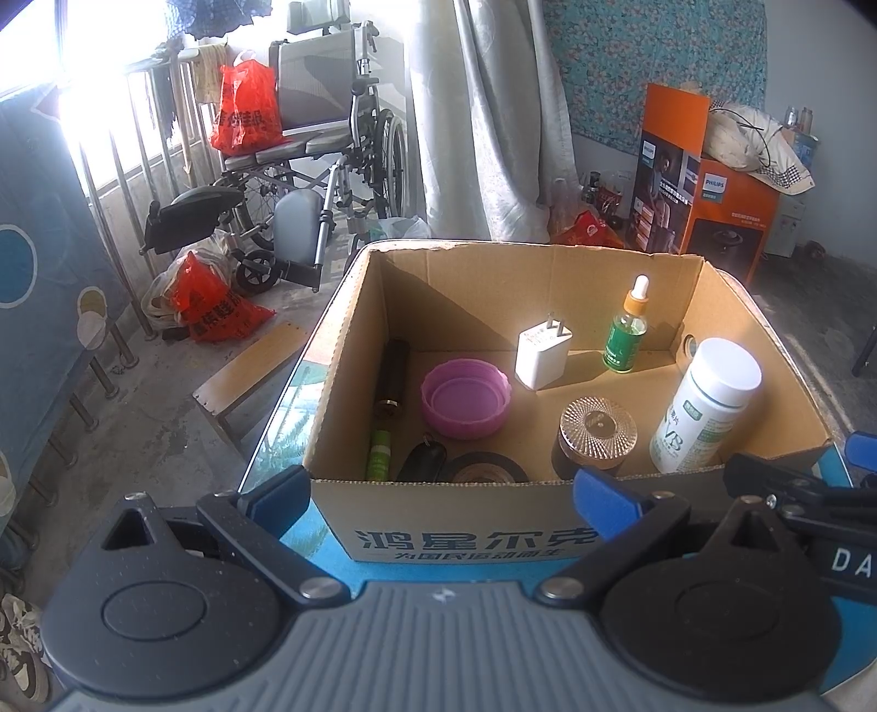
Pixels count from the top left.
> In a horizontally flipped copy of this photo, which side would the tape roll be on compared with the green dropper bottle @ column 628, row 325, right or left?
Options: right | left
right
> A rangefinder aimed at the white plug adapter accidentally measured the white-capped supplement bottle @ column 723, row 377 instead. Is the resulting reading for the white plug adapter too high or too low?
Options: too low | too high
too low
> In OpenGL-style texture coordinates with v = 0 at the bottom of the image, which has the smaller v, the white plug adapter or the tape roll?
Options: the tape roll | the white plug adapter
the tape roll
